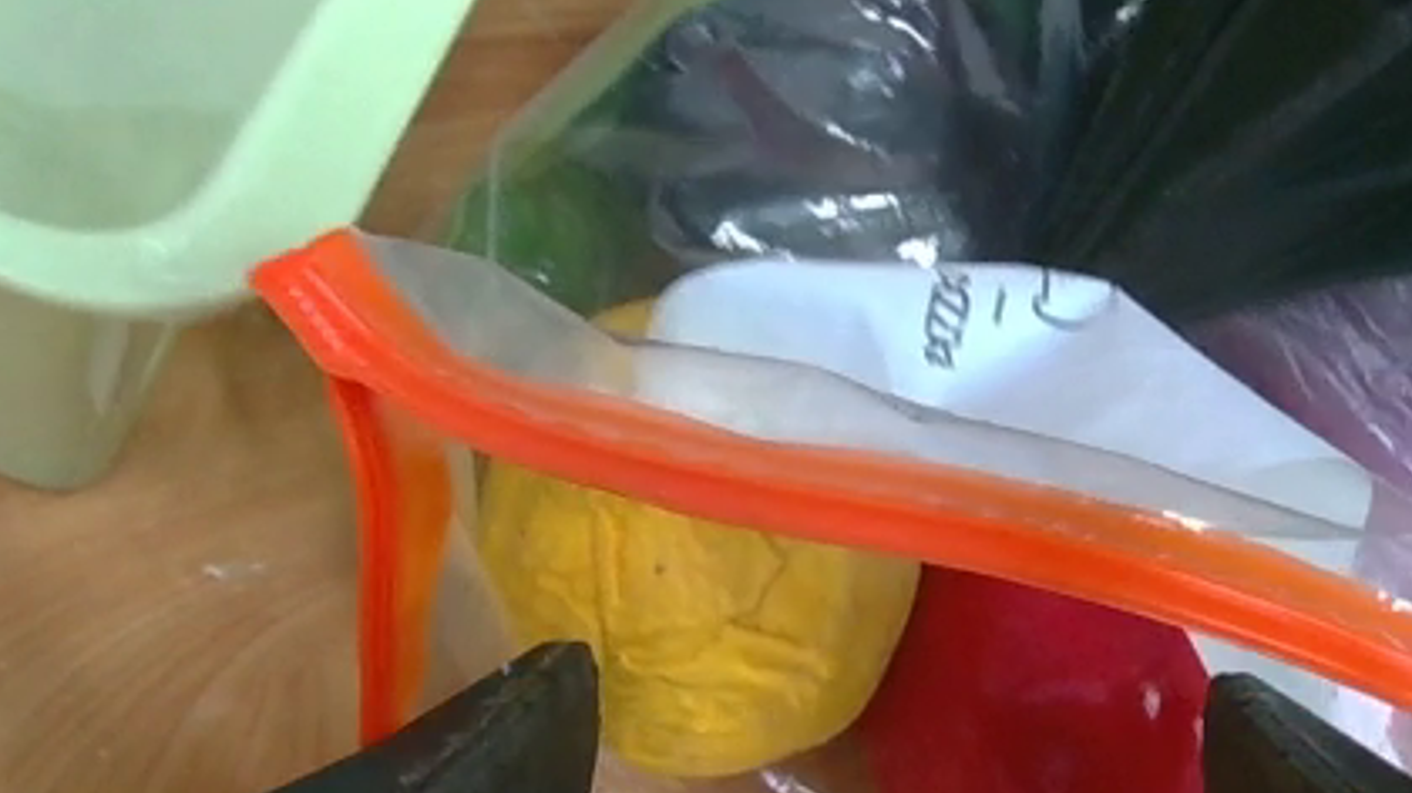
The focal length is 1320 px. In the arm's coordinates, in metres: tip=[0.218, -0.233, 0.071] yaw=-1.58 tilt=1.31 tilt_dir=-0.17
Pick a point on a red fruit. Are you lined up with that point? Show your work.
Red fruit: pixel (1033, 720)
Going straight down, the gripper lands at: (895, 692)
Offset right in the picture ~ 0.022 m
Offset up in the picture ~ 0.001 m
Picture right, in the arm's axes = (cos(yaw), sin(yaw)) = (cos(-1.58), sin(-1.58)) = (-0.009, -1.000)
Picture up, in the arm's axes = (-sin(yaw), cos(yaw)) = (1.000, -0.009)
Move = offset right * picture right + offset up * picture up = 0.022 * (-0.009, -1.000) + 0.001 * (1.000, -0.009) = (0.001, -0.022) m
Goal = tip + move = (0.218, -0.233) + (0.001, -0.022) = (0.219, -0.255) m
Distance to move = sqrt(0.001**2 + (-0.022)**2) = 0.022 m
Lined up (within 0.02 m)? 0.022 >= 0.02, so no
